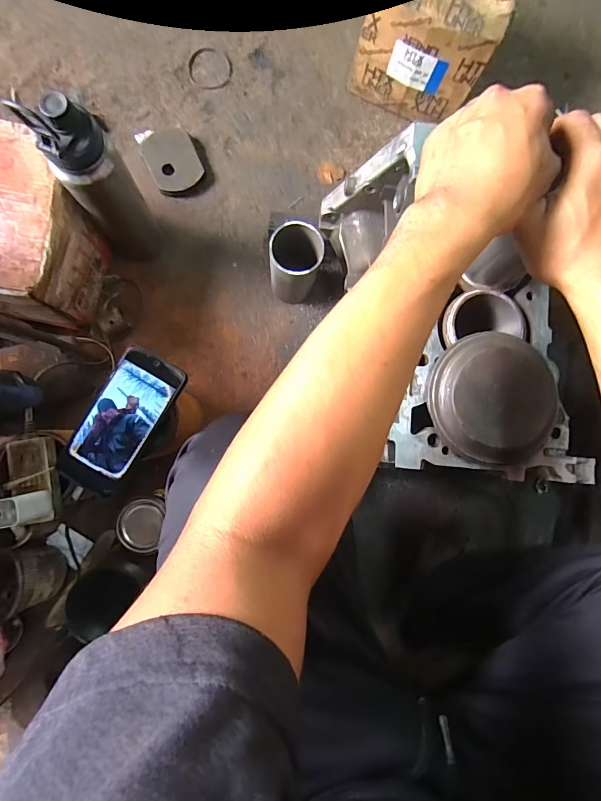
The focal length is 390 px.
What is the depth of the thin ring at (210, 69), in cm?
70.3
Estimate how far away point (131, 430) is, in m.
0.44
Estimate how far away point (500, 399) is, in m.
0.38
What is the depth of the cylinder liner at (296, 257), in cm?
61.7
